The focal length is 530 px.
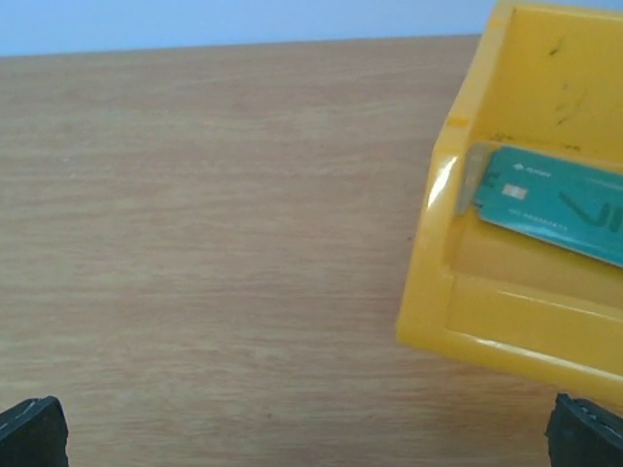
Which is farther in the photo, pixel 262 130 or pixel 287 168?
pixel 262 130

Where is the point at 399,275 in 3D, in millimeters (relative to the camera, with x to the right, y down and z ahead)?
(39, 19, 234)

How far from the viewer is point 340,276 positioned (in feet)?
0.771

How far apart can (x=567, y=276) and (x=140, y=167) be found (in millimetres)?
230

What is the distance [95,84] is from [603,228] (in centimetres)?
34.3

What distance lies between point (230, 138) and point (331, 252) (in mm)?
119

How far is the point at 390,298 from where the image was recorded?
0.739ft

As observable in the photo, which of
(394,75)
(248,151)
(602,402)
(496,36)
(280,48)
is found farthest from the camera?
(280,48)

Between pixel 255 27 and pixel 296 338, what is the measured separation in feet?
0.971

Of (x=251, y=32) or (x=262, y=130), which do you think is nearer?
(x=262, y=130)

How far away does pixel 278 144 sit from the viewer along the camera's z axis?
0.315 metres

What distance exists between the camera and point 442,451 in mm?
175

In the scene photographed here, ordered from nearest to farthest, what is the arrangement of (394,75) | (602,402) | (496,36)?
(602,402)
(496,36)
(394,75)

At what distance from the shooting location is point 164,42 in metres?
0.426

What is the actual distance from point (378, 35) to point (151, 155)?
22.0 cm

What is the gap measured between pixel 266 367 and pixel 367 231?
8.9 cm

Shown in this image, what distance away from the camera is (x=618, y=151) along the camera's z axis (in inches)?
10.99

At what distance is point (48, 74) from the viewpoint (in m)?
0.400

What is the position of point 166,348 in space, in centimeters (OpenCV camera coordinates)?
(-5.8, 4.6, 20.8)

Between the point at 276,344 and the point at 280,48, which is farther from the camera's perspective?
the point at 280,48

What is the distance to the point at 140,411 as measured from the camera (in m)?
0.188

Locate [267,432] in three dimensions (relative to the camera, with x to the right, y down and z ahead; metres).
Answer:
(-0.015, 0.070, 0.181)

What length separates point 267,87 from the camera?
37.0 centimetres
